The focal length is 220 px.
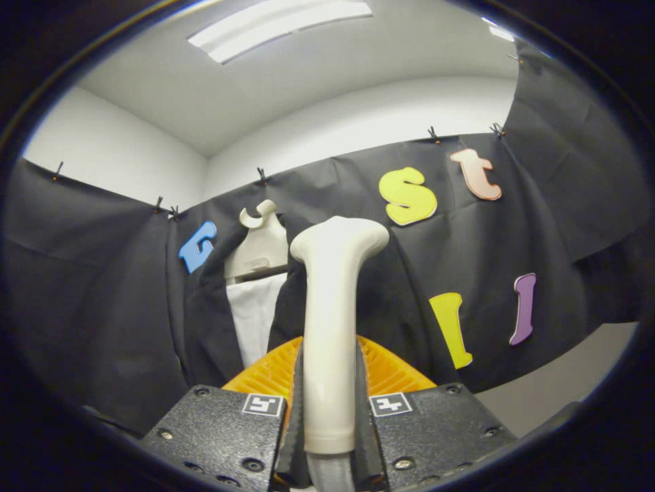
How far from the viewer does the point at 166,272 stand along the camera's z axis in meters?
0.82

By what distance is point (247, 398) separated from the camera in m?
0.06

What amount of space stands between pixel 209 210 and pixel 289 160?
2.212 feet

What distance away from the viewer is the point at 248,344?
0.820ft

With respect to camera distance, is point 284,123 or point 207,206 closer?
point 207,206

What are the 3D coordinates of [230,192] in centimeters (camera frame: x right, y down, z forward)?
(-46.6, -29.7, 96.1)

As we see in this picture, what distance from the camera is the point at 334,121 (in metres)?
1.29

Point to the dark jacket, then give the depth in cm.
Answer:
[210,321], 26.0 cm

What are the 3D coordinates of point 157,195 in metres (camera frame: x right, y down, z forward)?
(-1.311, -0.445, 1.260)

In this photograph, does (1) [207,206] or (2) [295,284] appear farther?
(1) [207,206]

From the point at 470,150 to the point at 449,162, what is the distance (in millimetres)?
140

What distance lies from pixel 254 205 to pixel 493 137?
1206 millimetres

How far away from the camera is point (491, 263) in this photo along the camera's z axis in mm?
579

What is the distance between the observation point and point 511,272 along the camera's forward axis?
0.54 metres

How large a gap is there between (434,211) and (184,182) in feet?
6.40

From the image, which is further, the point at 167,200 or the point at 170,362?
the point at 167,200

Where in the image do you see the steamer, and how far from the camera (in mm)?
(329, 321), 115 mm

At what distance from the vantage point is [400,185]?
770mm

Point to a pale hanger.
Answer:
(259, 239)

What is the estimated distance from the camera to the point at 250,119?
1.57 metres
